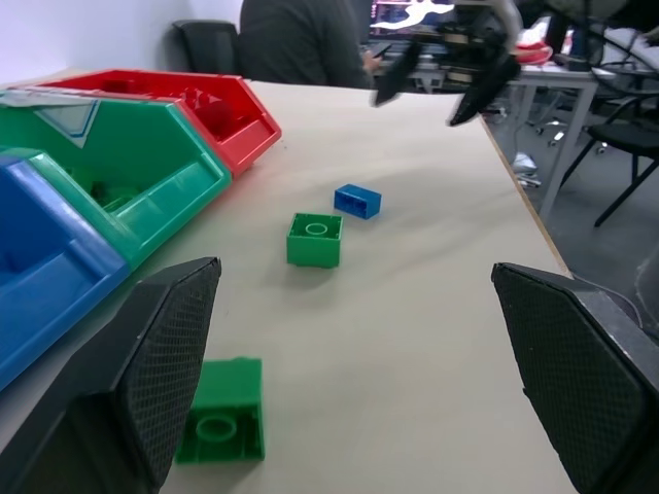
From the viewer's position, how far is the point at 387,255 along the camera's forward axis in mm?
269

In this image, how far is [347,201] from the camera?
1.049 ft

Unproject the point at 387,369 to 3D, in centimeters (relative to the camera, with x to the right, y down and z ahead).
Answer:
(2.7, 5.5, 18.3)

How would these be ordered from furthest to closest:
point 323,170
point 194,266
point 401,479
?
1. point 323,170
2. point 401,479
3. point 194,266

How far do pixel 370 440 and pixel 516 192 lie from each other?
29.1cm

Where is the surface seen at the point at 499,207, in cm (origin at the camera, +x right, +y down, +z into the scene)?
(14.4, -3.5, 34.0)

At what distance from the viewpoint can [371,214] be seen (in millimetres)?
315

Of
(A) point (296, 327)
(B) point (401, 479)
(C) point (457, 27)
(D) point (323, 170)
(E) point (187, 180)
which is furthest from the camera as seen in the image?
(D) point (323, 170)

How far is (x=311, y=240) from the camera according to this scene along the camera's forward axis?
24.2cm

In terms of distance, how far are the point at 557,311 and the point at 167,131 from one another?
272 mm

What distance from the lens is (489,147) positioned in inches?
18.95

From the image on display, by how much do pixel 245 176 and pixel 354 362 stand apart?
0.804 feet

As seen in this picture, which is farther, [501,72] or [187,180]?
[501,72]

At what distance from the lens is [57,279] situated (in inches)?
6.59

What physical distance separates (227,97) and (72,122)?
144 mm

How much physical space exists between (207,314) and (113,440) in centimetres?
3.8

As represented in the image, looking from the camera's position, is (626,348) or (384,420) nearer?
(626,348)

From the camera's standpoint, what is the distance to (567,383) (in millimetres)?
72

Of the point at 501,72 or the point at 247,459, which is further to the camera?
the point at 501,72

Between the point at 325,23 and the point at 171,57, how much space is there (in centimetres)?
41.6

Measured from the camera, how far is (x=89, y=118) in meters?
0.28

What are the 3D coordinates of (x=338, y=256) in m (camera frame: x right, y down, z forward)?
(0.006, 0.005, 0.247)

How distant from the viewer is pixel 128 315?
0.225 feet
